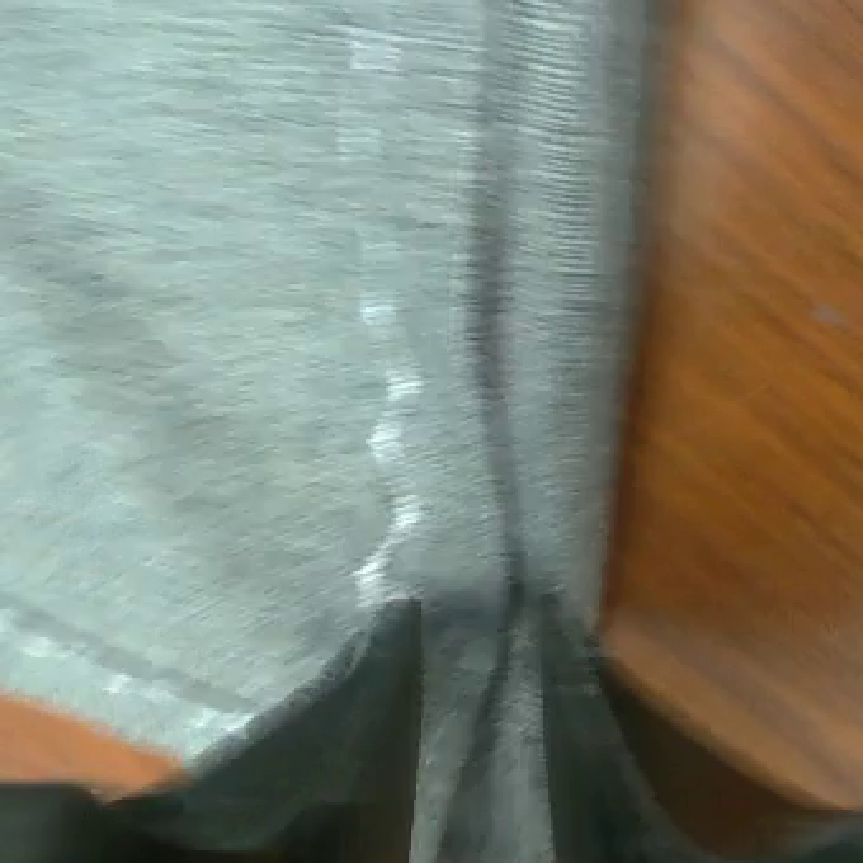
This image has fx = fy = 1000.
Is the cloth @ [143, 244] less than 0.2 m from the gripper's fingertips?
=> yes
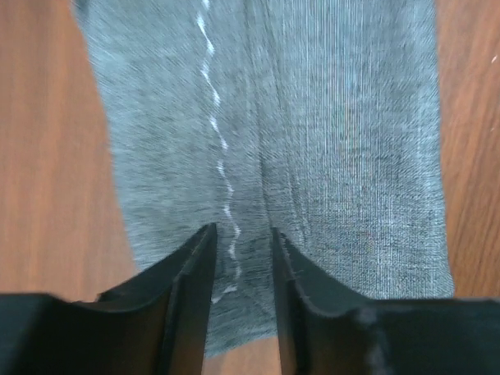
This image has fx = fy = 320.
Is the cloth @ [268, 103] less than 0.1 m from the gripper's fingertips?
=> yes
